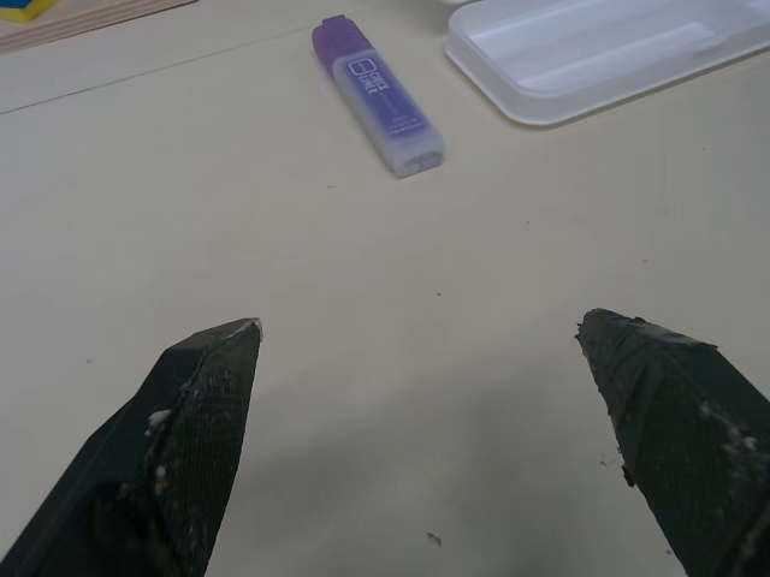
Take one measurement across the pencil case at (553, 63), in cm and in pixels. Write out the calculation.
Physical span: about 13.2 cm
Edge pixels: (455, 63), (726, 63)
Span in the image = 726 - 455 = 271 px
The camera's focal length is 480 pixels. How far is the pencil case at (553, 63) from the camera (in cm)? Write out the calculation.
Depth = focal length * physical span / span in the image = 480 * 13.2 / 271 = 23.4 cm
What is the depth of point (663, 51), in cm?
24.2
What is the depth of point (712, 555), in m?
0.06
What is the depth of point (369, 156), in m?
0.22
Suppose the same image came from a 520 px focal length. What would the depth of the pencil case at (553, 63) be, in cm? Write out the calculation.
Depth = focal length * physical span / span in the image = 520 * 13.2 / 271 = 25.3 cm
